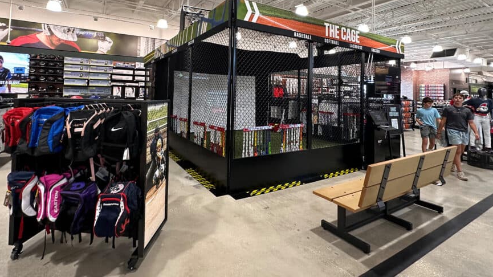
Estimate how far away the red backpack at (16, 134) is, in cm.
193.8
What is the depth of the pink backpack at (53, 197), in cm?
191.2
